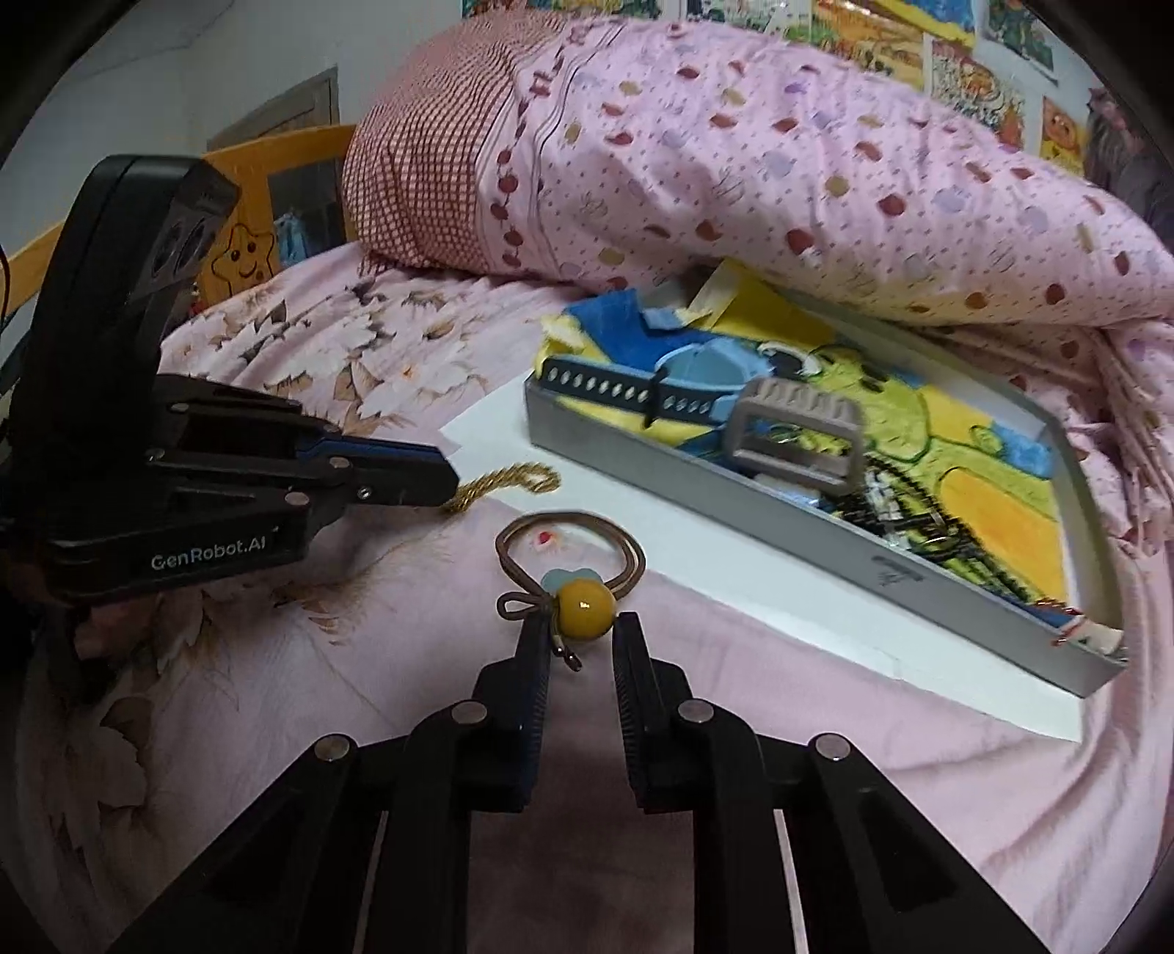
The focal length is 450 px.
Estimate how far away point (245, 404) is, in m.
0.146
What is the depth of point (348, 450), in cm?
14.9
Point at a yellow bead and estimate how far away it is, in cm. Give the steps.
Position in the image: (585, 601)
Opposite edges: (585, 578), (585, 639)
Span in the image = 639 - 578 = 61 px
True span ≈ 1.8 cm
Depth = focal length × true span / span in the image = 450 × 1.8 / 61 = 13.3 cm
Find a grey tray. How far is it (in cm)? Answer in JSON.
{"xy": [698, 485], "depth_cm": 17.7}
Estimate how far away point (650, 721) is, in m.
0.078
